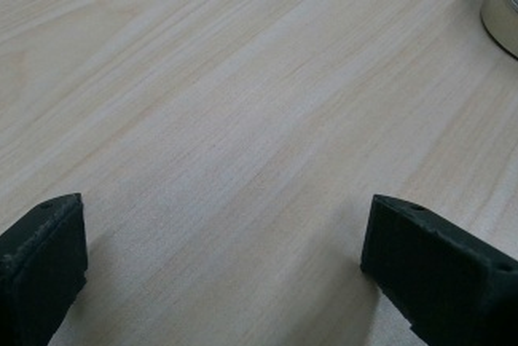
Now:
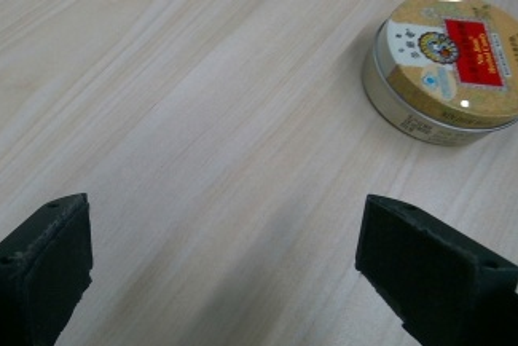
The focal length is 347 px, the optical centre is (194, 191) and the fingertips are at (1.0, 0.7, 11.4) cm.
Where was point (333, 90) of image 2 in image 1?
[450, 29]
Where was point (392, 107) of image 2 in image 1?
out of view
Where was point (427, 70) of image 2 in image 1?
out of view
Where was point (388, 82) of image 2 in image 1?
out of view
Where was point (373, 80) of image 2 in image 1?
[499, 15]
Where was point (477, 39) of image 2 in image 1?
out of view
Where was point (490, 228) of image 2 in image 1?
out of view
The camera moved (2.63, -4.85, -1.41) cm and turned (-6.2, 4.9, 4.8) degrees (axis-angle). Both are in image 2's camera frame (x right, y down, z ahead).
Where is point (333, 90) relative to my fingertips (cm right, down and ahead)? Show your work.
Match in image 1: (450, 29)
Lens distortion: small
Without the rotation = (450, 29) rotated by (6.2, -4.9, -4.8) degrees = (405, -29)
Disparity in y = -29 - 90 = -119 px
Pixels from centre = -29 - 191 = -220 px
Depth = (focal length * move down - pixels from centre * move ahead) / disparity = (347 * (-4.85) - (-220) * (-1.41)) / (-119) = (-1682.95 - 310.2) / (-119) = -1993.15 / (-119) = 16.7 cm
Right of the camera = (x - centre x) * depth / focal length = (333 - 194) * 16.7 / 347 = 6.7 cm
Down from the camera = (y - centre y) * depth / focal length = (90 - 191) * 16.7 / 347 = -4.9 cm
From the fingertips = (right, down, depth) - fingertips = (6.7, -4.9, 16.7) - (1.0, 0.7, 11.4) = (5.7, -5.6, 5.3) cm
Would the fingertips close on that exact spot? no
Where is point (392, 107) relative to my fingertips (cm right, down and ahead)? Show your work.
Match in image 1: out of view, so can't triangulate
Estimated depth: about 15.3 cm
Right of the camera = (x - centre x) * depth / focal length = (392 - 194) * 15.3 / 347 = 8.7 cm
Down from the camera = (y - centre y) * depth / focal length = (107 - 191) * 15.3 / 347 = -3.7 cm
From the fingertips = (right, down, depth) - fingertips = (8.7, -3.7, 15.3) - (1.0, 0.7, 11.4) = (7.7, -4.4, 3.9) cm
Would the fingertips close on that exact spot? no
